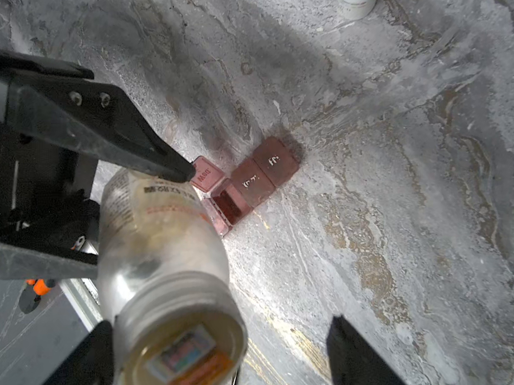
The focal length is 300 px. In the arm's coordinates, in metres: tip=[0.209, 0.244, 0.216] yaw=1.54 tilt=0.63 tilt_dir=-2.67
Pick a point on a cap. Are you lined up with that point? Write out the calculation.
Cap: at (184, 364)
Where the gripper would land if it went straight down: (219, 337)
Gap right in the picture ≈ -0.008 m
Gap up in the picture ≈ -0.004 m
Picture right, in the arm's axes = (cos(yaw), sin(yaw)) = (cos(1.54), sin(1.54)) = (0.031, 1.000)
Picture up, in the arm's axes = (-sin(yaw), cos(yaw)) = (-1.000, 0.031)
Move = gap right * picture right + gap up * picture up = -0.008 * (0.031, 1.000) + (-0.004) * (-1.000, 0.031) = (0.004, -0.008) m
New position = tip + move = (0.209, 0.244) + (0.004, -0.008) = (0.213, 0.236) m
Length of the move = sqrt(0.004^2 + (-0.008)^2) = 0.009 m
Lined up (within 0.02 m)? 0.009 < 0.02, so yes
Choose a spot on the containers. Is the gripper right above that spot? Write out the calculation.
Containers: at (254, 184)
Where the gripper would land if it went straight down: (219, 337)
Gap right in the picture ≈ -0.031 m (measured in the arm's xy plane; from this camera angle, the point appears right of the landing spot)
Gap up in the picture ≈ 0.049 m
Picture right, in the arm's axes = (cos(yaw), sin(yaw)) = (cos(1.54), sin(1.54)) = (0.031, 1.000)
Picture up, in the arm's axes = (-sin(yaw), cos(yaw)) = (-1.000, 0.031)
Move = gap right * picture right + gap up * picture up = -0.031 * (0.031, 1.000) + 0.049 * (-1.000, 0.031) = (-0.050, -0.029) m
New position = tip + move = (0.209, 0.244) + (-0.050, -0.029) = (0.159, 0.215) m
Length of the move = sqrt((-0.050)^2 + (-0.029)^2) = 0.058 m
Lined up (within 0.02 m)? 0.058 >= 0.02, so no
